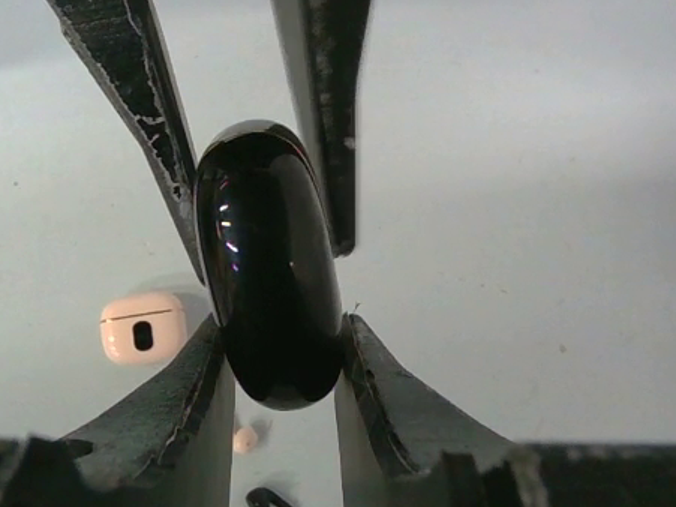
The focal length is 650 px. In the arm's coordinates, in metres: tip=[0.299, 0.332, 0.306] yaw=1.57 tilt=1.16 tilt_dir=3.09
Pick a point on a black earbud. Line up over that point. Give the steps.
Black earbud: pixel (260, 497)
Spot straight below the gripper: (288, 325)
Gap right in the image ≈ 0.016 m (measured in the arm's xy plane; from this camera angle, the point appears left of the landing spot)
Gap up in the image ≈ -0.063 m
Image right, in the arm's axes = (cos(yaw), sin(yaw)) = (cos(1.57), sin(1.57)) = (0.001, 1.000)
Image up, in the arm's axes = (-sin(yaw), cos(yaw)) = (-1.000, 0.001)
Move = gap right × image right + gap up × image up = 0.016 × (0.001, 1.000) + (-0.063) × (-1.000, 0.001) = (0.063, 0.016) m
Goal = tip + move = (0.299, 0.332) + (0.063, 0.016) = (0.362, 0.348) m
Distance to move = √(0.063² + 0.016²) = 0.065 m
Lined up already (within 0.02 m)? 0.065 ≥ 0.02, so no
